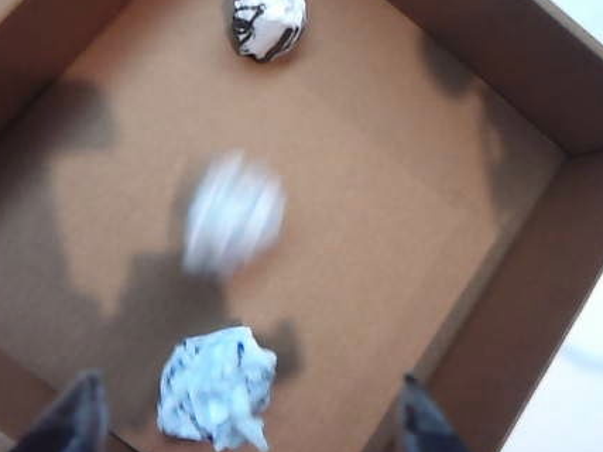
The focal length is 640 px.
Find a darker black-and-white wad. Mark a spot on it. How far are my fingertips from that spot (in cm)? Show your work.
Where the fingertips would meet: at (250, 400), depth ≈ 9.5 cm
Darker black-and-white wad: at (269, 17), depth ≈ 23.2 cm
Forward = object depth − fingertip depth = 23.2 − 9.5 = 13.7 cm
Right of the fingertips ≈ -0.7 cm
Down from the fingertips ≈ -8.3 cm
Total distance = √(forward² + right² + down²) = √(13.7² + (-0.7)² + (-8.3)²) = 16.0 cm
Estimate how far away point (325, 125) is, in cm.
25.7
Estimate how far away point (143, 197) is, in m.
0.236
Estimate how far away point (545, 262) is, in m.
0.238
